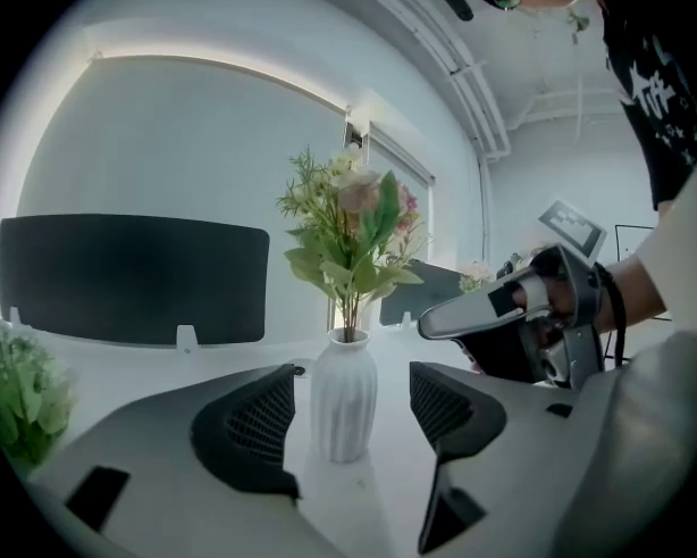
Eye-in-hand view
Depth reading at pixel [213, 339]?
27.9 centimeters
Estimate the camera's range to pixel [450, 143].
101.6 centimeters
Tell me: pixel [409, 292] or pixel [251, 181], which is nearer the camera?
Pixel [251, 181]
